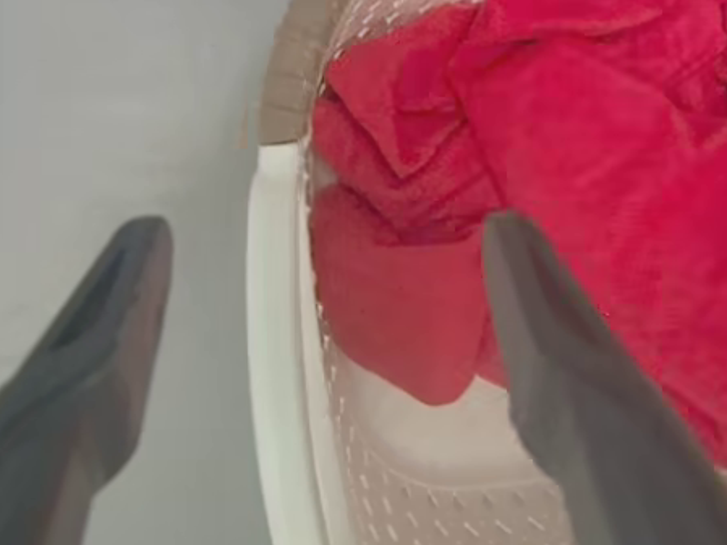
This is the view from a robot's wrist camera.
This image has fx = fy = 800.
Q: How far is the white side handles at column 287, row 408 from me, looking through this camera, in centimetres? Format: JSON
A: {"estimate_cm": 17.3}
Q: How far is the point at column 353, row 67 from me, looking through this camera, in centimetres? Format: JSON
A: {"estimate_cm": 27.6}
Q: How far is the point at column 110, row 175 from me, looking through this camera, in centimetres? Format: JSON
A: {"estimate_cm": 31.3}
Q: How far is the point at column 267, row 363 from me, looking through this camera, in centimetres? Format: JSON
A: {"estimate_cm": 17.3}
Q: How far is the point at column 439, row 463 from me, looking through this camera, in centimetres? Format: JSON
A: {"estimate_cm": 33.0}
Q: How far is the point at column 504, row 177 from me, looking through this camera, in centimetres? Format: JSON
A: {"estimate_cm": 29.2}
